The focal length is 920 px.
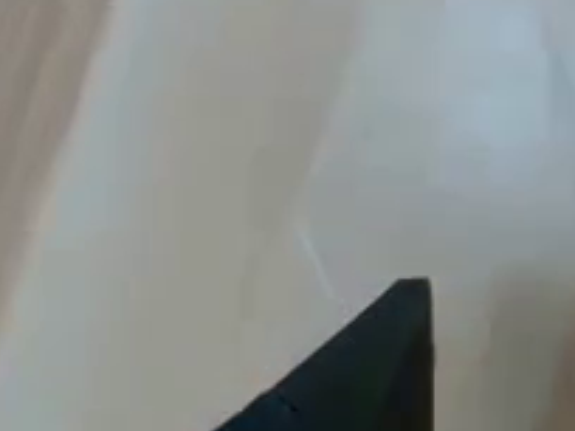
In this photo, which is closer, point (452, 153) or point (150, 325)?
point (452, 153)

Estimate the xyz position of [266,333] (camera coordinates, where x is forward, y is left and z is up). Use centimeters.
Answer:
(14.5, 0.3, -1.8)

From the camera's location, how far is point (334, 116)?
13.9 centimetres

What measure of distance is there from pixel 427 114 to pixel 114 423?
0.242 ft

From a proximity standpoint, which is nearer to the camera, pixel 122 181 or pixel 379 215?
pixel 379 215

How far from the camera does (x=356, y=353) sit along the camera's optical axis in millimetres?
84

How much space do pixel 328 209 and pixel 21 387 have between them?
66 millimetres

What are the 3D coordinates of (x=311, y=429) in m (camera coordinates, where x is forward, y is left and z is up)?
(0.070, -0.002, -0.016)

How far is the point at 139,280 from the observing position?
15.6cm

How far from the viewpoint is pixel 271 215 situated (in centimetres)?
14.4

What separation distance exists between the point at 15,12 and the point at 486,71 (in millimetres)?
86

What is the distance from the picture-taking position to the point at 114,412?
0.521 feet

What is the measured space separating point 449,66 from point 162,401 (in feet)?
0.234

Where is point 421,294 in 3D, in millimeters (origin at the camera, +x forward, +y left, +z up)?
(100, -15, -9)

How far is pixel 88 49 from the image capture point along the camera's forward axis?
160 millimetres

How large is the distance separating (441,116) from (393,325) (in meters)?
0.049

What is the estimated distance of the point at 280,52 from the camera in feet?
0.468

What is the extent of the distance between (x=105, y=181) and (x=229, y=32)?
3.3cm

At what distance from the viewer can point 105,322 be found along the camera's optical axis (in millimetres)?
159

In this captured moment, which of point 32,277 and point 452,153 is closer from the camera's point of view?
point 452,153

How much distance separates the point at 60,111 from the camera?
0.163m
